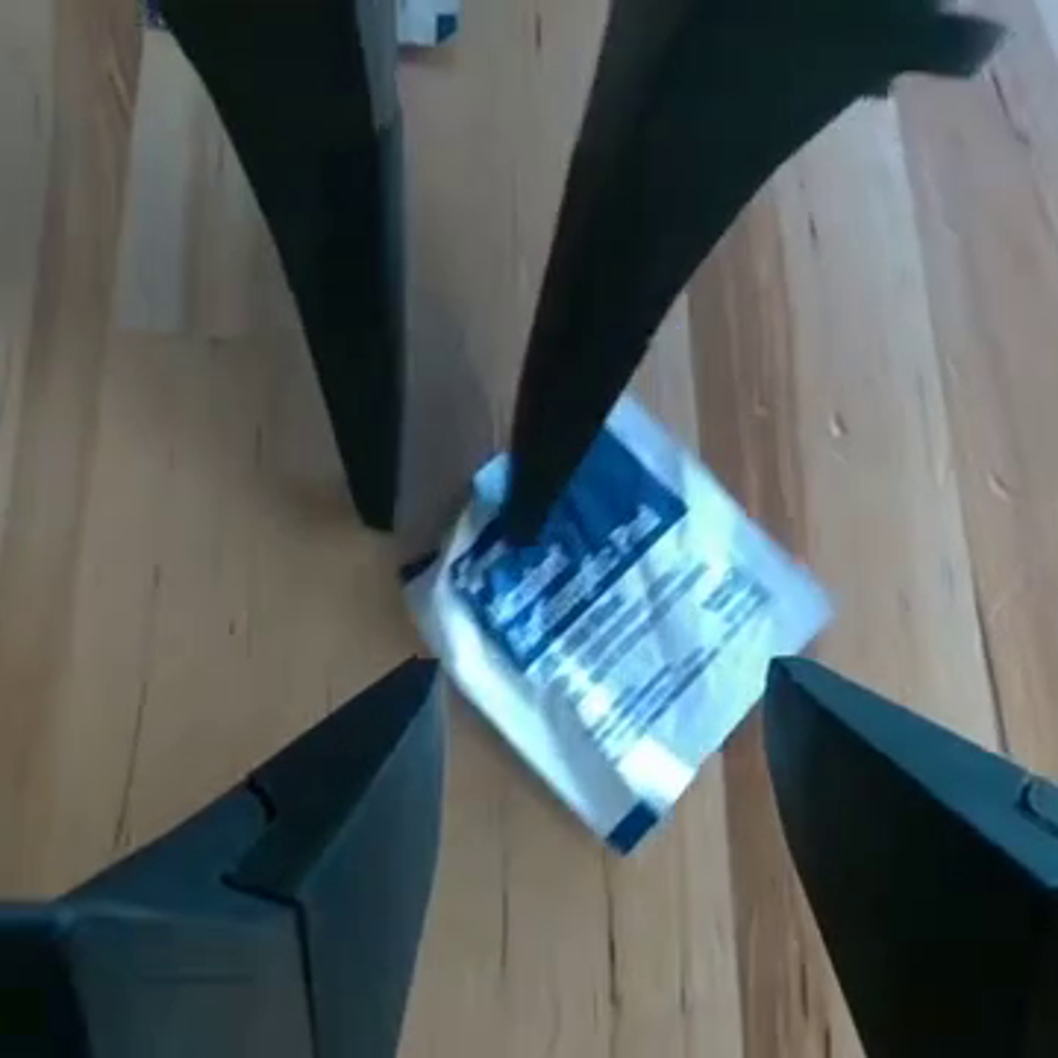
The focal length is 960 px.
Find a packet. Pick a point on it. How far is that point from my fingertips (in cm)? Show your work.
Where the fingertips would meet: pixel (619, 691), depth ≈ 10.9 cm
Packet: pixel (645, 630), depth ≈ 13.7 cm
Forward = object depth - fingertip depth = 13.7 - 10.9 = 2.8 cm
Right of the fingertips ≈ 0.6 cm
Down from the fingertips ≈ -0.4 cm
Straight-line distance = sqrt(forward^2 + right^2 + down^2) = sqrt(2.8^2 + 0.6^2 + (-0.4)^2) = 2.9 cm
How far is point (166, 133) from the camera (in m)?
0.15
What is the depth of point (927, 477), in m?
0.15
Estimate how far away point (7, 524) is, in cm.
12.7
